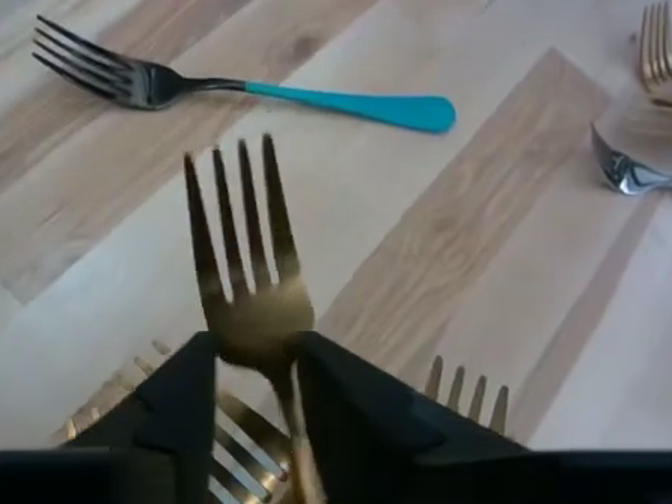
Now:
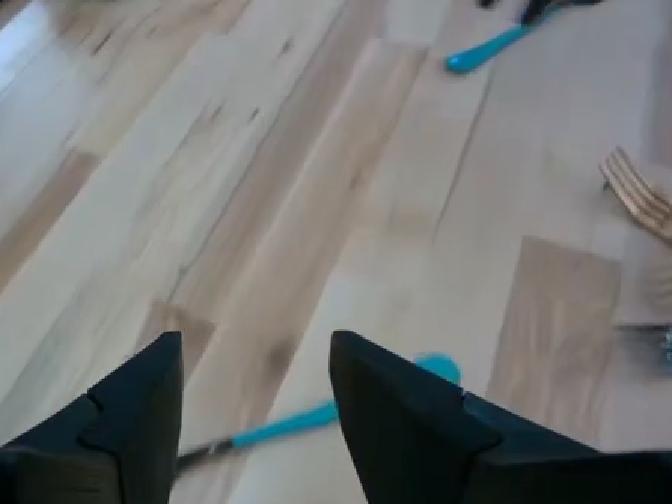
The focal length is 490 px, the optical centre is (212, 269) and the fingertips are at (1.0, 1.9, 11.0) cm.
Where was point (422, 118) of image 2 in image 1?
out of view
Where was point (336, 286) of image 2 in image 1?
[380, 12]
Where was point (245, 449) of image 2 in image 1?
[254, 97]
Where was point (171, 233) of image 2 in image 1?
out of view
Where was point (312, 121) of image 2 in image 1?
out of view
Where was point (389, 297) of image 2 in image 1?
[419, 41]
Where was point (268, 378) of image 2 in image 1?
[291, 57]
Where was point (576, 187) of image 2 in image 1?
[609, 30]
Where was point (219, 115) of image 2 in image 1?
out of view
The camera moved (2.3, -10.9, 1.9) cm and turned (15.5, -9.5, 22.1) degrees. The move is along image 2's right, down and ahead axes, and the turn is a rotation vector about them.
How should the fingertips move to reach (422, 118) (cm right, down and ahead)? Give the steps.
Same point in image 1: out of view, so can't triangulate
Depth by eye ≈ 31.6 cm
Right of the camera ≈ 13.7 cm
Down from the camera ≈ -9.9 cm
Offset = (right, down, depth) - fingertips = (13.7, -9.9, 31.6) - (1.0, 1.9, 11.0) = (12.7, -11.8, 20.6) cm
Between the fingers? no
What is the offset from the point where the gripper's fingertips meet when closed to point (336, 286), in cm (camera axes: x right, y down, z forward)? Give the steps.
Same point in image 1: (380, 12)
Lens distortion: small
With the camera's turn undone = (380, 12) rotated by (-15.5, 9.5, -22.1) degrees = (369, 97)
Disparity in y = 97 - 286 = -189 px
Pixels from centre = 97 - 269 = -172 px
Depth = (focal length * move down - pixels from centre * move ahead) / disparity = (490 * (-10.9) - (-172) * 1.9) / (-189) = (-5341 - (-326.8)) / (-189) = -5014.2 / (-189) = 26.5 cm
Right of the camera = (x - centre x) * depth / focal length = (336 - 212) * 26.5 / 490 = 6.7 cm
Down from the camera = (y - centre y) * depth / focal length = (286 - 269) * 26.5 / 490 = 0.9 cm
Offset = (right, down, depth) - fingertips = (6.7, 0.9, 26.5) - (1.0, 1.9, 11.0) = (5.7, -1.0, 15.5) cm
Between the fingers? no
